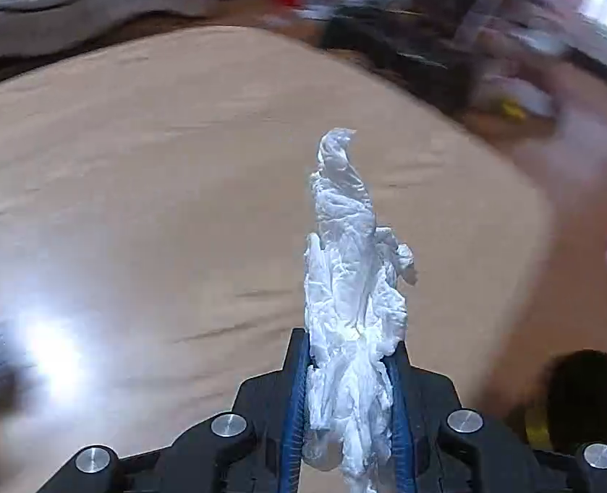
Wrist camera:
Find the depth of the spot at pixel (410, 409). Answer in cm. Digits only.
8.5
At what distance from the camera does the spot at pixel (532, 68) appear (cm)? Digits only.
163.3
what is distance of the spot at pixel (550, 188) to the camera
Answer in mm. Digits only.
1278
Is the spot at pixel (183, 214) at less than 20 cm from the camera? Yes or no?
No
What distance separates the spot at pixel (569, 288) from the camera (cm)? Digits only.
96.7
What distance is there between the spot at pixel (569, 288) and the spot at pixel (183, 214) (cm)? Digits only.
100.5
